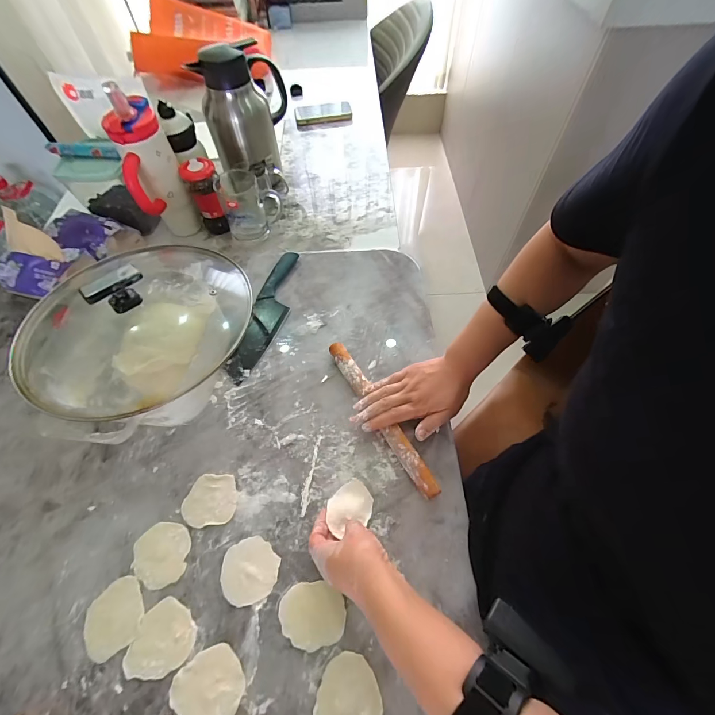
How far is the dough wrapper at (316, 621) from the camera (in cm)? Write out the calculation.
Edge pixels: (313, 581), (313, 652)
Actual size across the view: about 8.4 cm
Size in the image = 652 - 581 = 71 px
Focal length: about 350 px
Depth = focal length * actual size / size in the image = 350 * 8.4 / 71 = 41.4 cm
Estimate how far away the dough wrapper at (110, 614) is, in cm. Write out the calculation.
Edge pixels: (85, 648), (141, 593)
Actual size across the view: about 9.4 cm
Size in the image = sqrt((141 - 85)^2 + (648 - 593)^2) = 78 px
Depth = focal length * actual size / size in the image = 350 * 9.4 / 78 = 42.2 cm
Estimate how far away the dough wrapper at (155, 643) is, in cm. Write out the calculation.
Edge pixels: (170, 596), (130, 679)
Actual size across the view: about 10.7 cm
Size in the image = sqrt((170 - 130)^2 + (679 - 596)^2) = 92 px
Depth = focal length * actual size / size in the image = 350 * 10.7 / 92 = 40.7 cm
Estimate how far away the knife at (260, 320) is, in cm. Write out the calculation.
Edge pixels: (298, 253), (234, 382)
Actual size across the view: about 25.9 cm
Size in the image = sqrt((298 - 234)^2 + (382 - 253)^2) = 144 px
Depth = focal length * actual size / size in the image = 350 * 25.9 / 144 = 63.0 cm
